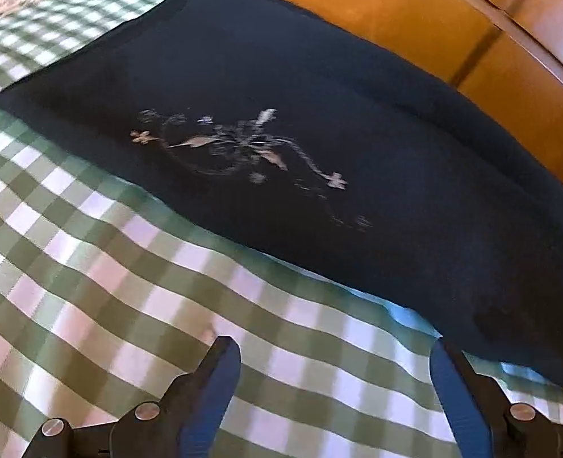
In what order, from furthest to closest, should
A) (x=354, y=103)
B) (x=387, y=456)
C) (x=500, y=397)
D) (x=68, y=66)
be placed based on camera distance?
(x=354, y=103) → (x=68, y=66) → (x=387, y=456) → (x=500, y=397)

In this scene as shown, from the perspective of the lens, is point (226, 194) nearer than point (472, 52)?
Yes

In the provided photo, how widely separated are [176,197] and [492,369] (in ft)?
0.664

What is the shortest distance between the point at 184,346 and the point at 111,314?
0.110 ft

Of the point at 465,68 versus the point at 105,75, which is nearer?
the point at 105,75

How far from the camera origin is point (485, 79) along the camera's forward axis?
0.416m

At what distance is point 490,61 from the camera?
1.294 feet

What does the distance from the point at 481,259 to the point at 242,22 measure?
0.927 ft

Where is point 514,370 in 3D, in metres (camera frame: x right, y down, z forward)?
(0.147, 0.091, 0.174)

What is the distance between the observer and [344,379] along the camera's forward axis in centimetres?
14.1

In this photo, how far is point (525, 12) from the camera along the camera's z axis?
32.3cm

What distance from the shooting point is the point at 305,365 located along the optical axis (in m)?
0.142

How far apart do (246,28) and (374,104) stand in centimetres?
13.5

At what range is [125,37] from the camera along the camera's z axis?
0.779ft

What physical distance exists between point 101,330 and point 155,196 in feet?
0.230

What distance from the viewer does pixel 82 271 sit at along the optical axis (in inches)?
5.31

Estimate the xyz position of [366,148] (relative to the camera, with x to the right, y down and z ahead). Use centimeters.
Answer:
(5.8, -5.7, 23.6)

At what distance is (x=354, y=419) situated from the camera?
13.0cm

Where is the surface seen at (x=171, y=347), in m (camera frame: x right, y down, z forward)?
(-0.045, 0.046, 0.129)

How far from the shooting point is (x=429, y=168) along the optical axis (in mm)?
250

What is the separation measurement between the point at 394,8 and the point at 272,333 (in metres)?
0.462

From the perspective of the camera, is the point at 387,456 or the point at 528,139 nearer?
the point at 387,456

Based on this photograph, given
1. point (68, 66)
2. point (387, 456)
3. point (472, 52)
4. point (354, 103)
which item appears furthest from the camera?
point (472, 52)
